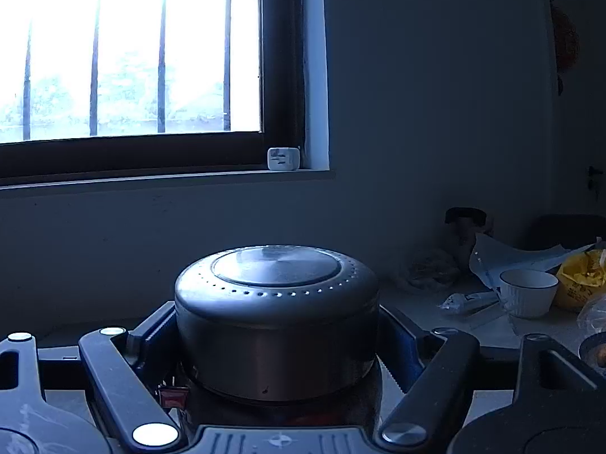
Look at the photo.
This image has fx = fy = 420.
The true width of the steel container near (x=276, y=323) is 5.3 cm.
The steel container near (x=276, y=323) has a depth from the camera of 9.5 cm.
